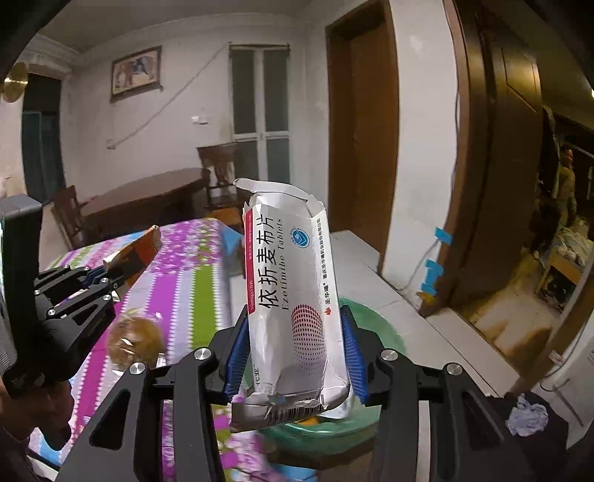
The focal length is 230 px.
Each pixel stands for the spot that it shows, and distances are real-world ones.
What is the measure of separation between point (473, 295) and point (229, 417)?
1.801 meters

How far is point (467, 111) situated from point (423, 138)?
1.127 feet

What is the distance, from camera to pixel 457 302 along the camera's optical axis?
1297 millimetres

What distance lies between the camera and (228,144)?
210.8 cm

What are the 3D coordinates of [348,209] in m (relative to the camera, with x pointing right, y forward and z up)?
(0.541, 2.323, 0.459)

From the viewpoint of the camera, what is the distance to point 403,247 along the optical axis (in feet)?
4.509

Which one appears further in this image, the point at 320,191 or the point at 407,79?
the point at 320,191

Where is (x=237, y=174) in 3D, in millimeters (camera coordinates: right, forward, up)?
(-668, 2440, 903)

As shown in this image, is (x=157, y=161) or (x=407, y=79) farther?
(x=157, y=161)

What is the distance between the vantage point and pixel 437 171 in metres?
0.982

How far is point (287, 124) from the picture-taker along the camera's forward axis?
2.347m

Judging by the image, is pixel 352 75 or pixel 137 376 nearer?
pixel 137 376

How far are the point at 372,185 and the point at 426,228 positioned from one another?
86.2 cm

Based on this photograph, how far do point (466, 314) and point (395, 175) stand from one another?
1082 mm

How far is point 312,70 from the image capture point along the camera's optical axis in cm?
185.2

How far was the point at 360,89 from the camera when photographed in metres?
1.603

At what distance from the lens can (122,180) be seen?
6.125ft
